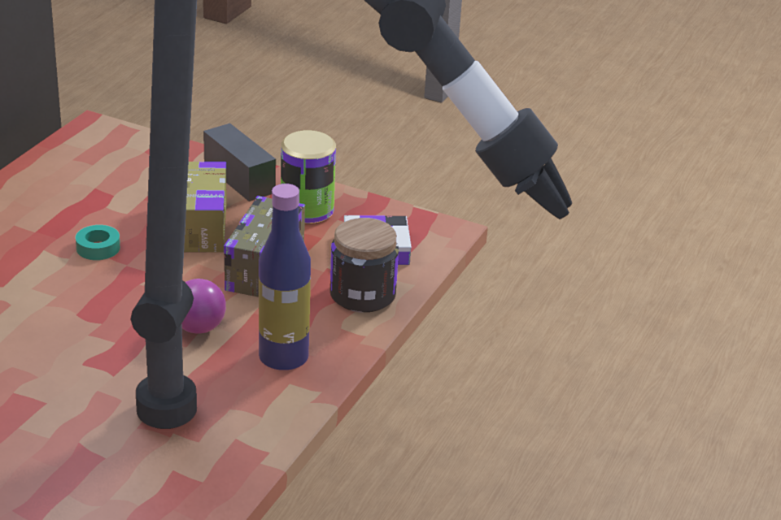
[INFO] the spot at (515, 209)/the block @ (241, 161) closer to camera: the block @ (241, 161)
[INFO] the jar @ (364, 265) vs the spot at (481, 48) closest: the jar @ (364, 265)
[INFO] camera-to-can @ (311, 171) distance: 203 cm
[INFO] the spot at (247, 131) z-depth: 356 cm
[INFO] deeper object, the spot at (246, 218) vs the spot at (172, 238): the spot at (246, 218)
